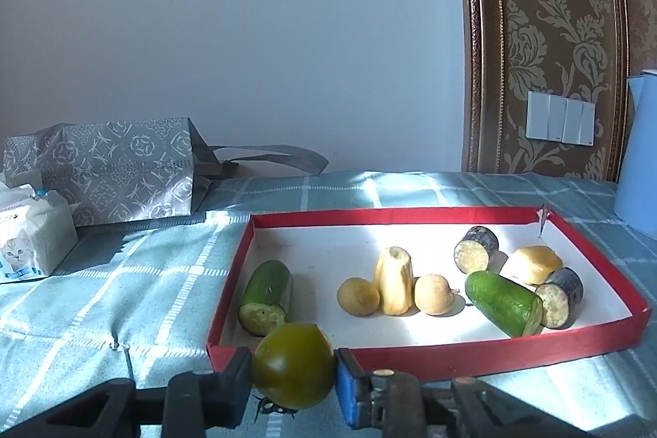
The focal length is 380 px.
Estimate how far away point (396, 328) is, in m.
0.252
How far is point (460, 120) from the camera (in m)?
0.598
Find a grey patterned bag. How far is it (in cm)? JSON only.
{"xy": [124, 170], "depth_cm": 42.7}
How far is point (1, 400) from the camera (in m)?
0.199
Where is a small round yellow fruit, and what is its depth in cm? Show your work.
Location: (359, 297)
Endpoints: (339, 287), (377, 306)
Span in the image = √((377 - 339)² + (306 - 287)²) = 42 px
Physical span ≈ 3.1 cm
Distance = focal length · physical span / span in the image = 380 · 3.1 / 42 = 28.0 cm
